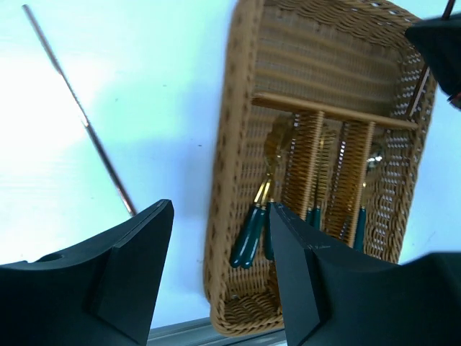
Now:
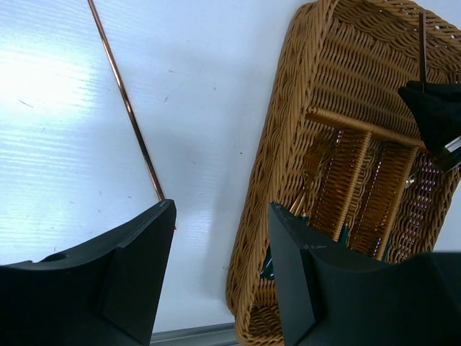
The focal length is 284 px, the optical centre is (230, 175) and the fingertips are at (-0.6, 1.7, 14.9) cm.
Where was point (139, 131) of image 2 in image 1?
[97, 141]
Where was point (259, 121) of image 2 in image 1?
[214, 113]
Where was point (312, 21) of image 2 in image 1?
[247, 10]
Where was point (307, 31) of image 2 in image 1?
[245, 20]
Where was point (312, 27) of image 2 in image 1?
[248, 15]
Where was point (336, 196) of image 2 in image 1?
[298, 178]
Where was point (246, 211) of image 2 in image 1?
[212, 202]
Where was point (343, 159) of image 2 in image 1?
[302, 141]
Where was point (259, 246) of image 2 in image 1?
[223, 233]
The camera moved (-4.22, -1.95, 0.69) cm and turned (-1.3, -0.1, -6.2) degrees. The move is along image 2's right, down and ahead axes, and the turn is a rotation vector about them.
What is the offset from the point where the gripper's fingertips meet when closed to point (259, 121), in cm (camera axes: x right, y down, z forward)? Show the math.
Same point in image 1: (214, 113)
Lens distortion: small
Without the rotation = (214, 113) rotated by (1.3, 0.1, 6.2) degrees = (222, 105)
Shift in x = 222 - 259 = -37 px
Pixels from centre = 222 - 230 = -8 px
Depth = (focal length * move right - pixels from centre * move ahead) / shift = (284 * (-4.22) - (-8) * 0.69) / (-37) = (-1198.48 - (-5.52)) / (-37) = -1192.96 / (-37) = 32.2 cm
Right of the camera = (x - centre x) * depth / focal length = (259 - 230) * 32.2 / 284 = 3.3 cm
Down from the camera = (y - centre y) * depth / focal length = (121 - 175) * 32.2 / 284 = -6.1 cm
Offset = (right, down, depth) - fingertips = (3.3, -6.1, 32.2) - (-0.6, 1.7, 14.9) = (3.9, -7.8, 17.3) cm
Would closing now pinch that exact spot? no
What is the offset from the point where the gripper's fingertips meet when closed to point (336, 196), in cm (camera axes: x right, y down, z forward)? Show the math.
Same point in image 1: (298, 178)
Lens distortion: small
Without the rotation = (298, 178) rotated by (1.3, 0.1, 6.2) degrees = (298, 179)
Shift in x = 298 - 336 = -38 px
Pixels from centre = 298 - 230 = 68 px
Depth = (focal length * move right - pixels from centre * move ahead) / shift = (284 * (-4.22) - 68 * 0.69) / (-38) = (-1198.48 - 46.92) / (-38) = -1245.4 / (-38) = 32.8 cm
Right of the camera = (x - centre x) * depth / focal length = (336 - 230) * 32.8 / 284 = 12.2 cm
Down from the camera = (y - centre y) * depth / focal length = (196 - 175) * 32.8 / 284 = 2.4 cm
Offset = (right, down, depth) - fingertips = (12.2, 2.4, 32.8) - (-0.6, 1.7, 14.9) = (12.8, 0.7, 17.9) cm
Would closing now pinch that exact spot? no
